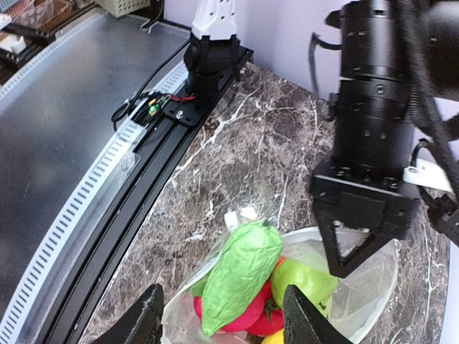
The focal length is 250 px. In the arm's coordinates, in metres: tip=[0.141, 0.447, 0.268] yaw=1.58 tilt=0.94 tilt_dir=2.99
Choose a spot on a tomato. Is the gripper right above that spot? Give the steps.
Tomato: at (318, 286)
Spot straight below the gripper: (187, 291)
Offset right in the picture ≈ 0.126 m
Offset up in the picture ≈ 0.001 m
Picture right, in the arm's axes = (cos(yaw), sin(yaw)) = (cos(1.58), sin(1.58)) = (-0.009, 1.000)
Picture up, in the arm's axes = (-sin(yaw), cos(yaw)) = (-1.000, -0.009)
Move = offset right × picture right + offset up × picture up = 0.126 × (-0.009, 1.000) + 0.001 × (-1.000, -0.009) = (-0.002, 0.126) m
New position = tip + move = (0.141, 0.447) + (-0.002, 0.126) = (0.139, 0.573) m
Distance to move = √((-0.002)² + 0.126²) = 0.126 m
Lined up (within 0.02 m)? 0.126 ≥ 0.02, so no
